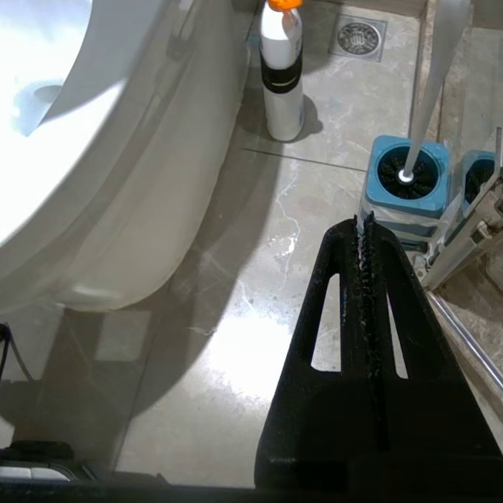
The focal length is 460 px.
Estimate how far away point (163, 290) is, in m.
0.676
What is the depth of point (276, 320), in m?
0.666
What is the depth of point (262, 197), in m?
0.736
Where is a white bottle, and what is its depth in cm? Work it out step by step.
Location: (282, 72)
Edges: (261, 71), (302, 70)
Size in the image = √((302 − 261)² + (71 − 70)²) = 41 px
True size ≈ 5.5 cm
Depth = focal length × true size / size in the image = 460 × 5.5 / 41 = 61.7 cm
